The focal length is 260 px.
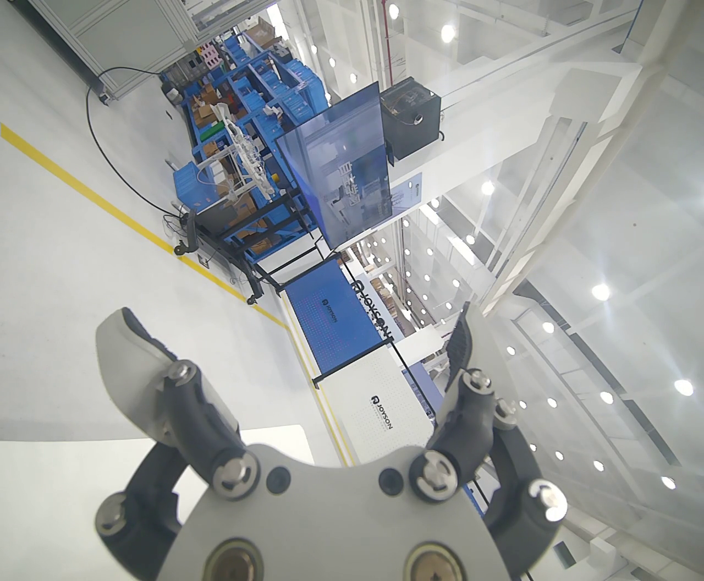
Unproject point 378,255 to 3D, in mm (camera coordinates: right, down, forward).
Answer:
(986, -958, 6316)

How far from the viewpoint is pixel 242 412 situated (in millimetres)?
1658

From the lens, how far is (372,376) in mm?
3108

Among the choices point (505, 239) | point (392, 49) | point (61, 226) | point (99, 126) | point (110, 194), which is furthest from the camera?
point (505, 239)

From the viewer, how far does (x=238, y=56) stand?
4.070 meters

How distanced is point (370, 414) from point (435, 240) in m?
4.545

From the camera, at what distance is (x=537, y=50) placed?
2.947m

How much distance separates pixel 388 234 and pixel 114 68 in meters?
5.281

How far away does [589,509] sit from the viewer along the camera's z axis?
4.932 m

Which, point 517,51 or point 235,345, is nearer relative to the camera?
point 235,345

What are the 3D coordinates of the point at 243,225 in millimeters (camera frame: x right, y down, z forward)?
(-874, -656, 2466)

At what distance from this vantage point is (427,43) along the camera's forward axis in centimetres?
413.4

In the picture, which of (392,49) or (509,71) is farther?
(392,49)

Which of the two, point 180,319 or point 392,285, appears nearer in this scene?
point 180,319

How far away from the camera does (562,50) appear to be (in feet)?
9.490

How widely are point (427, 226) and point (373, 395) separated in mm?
4423

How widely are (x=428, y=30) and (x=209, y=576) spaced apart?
238.75 inches

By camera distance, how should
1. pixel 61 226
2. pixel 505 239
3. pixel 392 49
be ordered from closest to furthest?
pixel 61 226 → pixel 392 49 → pixel 505 239

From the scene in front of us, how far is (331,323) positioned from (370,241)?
328.6 cm

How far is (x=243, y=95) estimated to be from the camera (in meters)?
3.725

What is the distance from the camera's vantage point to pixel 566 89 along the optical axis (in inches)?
116.24

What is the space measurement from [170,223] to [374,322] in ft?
8.210

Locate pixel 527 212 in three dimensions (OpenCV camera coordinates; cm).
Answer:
(328.3, -142.8, 440.2)
